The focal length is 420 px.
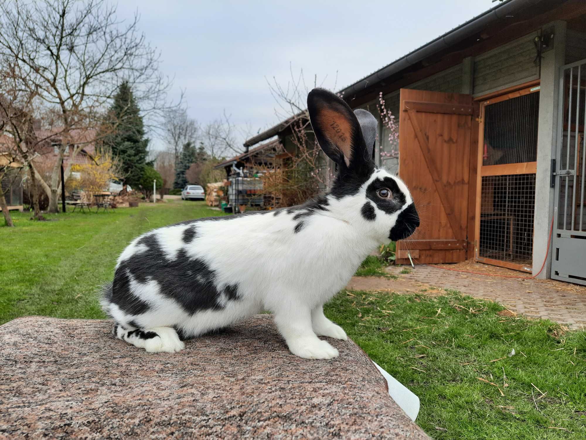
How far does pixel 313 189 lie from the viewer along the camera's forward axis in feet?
30.5

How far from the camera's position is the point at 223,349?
162cm

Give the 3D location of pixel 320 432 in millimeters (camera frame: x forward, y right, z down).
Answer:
(1020, 68, 518)

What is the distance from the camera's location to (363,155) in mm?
1507

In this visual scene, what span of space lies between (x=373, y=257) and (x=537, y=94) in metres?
3.18

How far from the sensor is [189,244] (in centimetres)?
164

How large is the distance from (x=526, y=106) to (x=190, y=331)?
19.5ft

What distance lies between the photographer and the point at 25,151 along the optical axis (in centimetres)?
900

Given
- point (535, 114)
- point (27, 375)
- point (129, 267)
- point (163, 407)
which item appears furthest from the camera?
point (535, 114)

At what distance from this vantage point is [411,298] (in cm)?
434

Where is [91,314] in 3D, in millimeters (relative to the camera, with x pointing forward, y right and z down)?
(3848, -1848, 871)

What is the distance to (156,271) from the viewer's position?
1597 mm

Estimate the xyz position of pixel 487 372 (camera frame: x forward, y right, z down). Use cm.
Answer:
(267, 124, 97)

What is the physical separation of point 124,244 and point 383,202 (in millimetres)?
7423

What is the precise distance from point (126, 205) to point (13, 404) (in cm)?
2280

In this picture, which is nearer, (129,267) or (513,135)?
(129,267)

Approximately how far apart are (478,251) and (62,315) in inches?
233

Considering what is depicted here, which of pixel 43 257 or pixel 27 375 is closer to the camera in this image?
pixel 27 375

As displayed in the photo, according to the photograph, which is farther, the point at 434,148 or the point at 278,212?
the point at 434,148

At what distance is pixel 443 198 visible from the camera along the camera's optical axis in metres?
6.55

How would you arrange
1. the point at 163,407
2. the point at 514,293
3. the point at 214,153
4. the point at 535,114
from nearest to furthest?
the point at 163,407
the point at 514,293
the point at 535,114
the point at 214,153

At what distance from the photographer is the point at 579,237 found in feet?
16.7

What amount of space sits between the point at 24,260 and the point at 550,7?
24.5 feet
